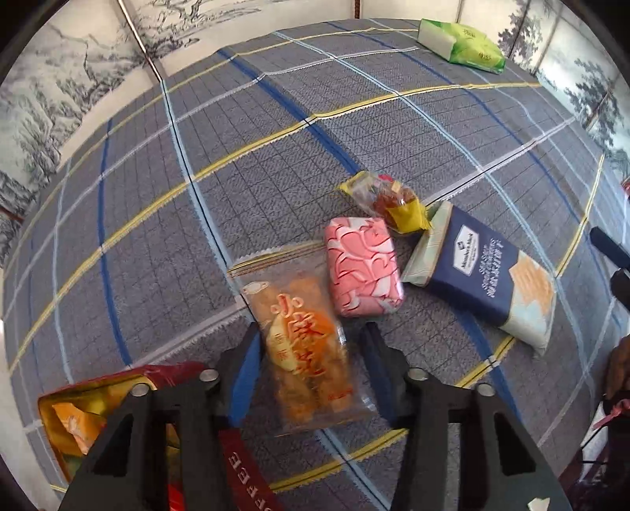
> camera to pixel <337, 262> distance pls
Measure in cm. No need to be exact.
Maybe 11 cm.
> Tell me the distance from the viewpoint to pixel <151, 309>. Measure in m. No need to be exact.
Maybe 0.14 m.
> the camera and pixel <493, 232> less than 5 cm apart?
nope
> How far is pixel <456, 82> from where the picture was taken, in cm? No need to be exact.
20 cm.
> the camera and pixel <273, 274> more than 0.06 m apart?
yep
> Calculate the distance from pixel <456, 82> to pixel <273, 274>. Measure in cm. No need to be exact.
Straight line: 32 cm.
